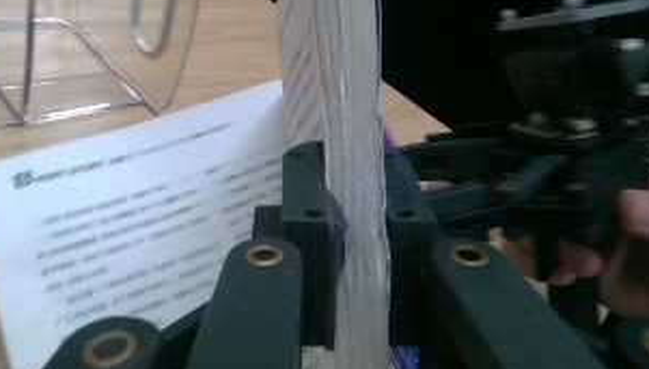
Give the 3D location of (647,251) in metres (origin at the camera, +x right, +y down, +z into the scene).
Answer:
(0.157, 0.032, 0.241)

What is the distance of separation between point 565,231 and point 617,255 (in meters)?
0.07

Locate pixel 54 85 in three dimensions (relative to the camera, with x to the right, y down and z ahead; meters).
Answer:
(-0.173, -0.063, 0.284)

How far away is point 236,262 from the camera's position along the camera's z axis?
0.07m

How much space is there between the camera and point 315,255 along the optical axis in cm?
8.1

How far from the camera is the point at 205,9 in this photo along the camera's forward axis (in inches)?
18.47

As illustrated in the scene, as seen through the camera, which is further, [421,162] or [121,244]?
[421,162]

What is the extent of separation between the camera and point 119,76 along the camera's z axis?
12.55 inches

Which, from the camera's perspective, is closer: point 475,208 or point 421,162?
point 475,208

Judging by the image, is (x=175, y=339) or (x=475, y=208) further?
(x=475, y=208)

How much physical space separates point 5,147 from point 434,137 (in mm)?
230

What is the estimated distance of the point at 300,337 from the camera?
6.2 centimetres

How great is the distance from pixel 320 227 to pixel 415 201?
19 mm

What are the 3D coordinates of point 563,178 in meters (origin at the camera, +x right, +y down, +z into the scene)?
(0.101, -0.003, 0.206)

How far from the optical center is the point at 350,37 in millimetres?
81

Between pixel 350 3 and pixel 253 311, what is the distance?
5.3 cm

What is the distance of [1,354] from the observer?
0.16 m

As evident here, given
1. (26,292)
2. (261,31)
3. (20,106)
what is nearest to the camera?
(26,292)

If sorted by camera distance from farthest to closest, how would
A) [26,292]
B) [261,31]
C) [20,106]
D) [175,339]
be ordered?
1. [261,31]
2. [20,106]
3. [26,292]
4. [175,339]

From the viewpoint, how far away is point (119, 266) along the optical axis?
7.42 inches

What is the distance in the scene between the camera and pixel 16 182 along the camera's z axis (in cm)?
18.7

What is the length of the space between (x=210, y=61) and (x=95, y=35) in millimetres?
93
